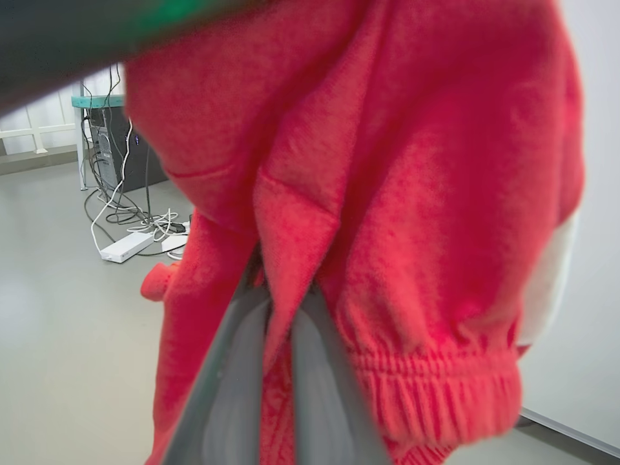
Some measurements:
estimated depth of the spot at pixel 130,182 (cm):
168.7
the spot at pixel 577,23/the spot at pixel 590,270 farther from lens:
spot at pixel 590,270
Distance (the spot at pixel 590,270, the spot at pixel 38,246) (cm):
164.4
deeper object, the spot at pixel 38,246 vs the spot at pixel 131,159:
spot at pixel 131,159
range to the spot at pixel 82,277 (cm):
100.1
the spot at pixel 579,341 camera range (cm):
53.3
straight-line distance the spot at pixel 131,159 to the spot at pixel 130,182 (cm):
13.6
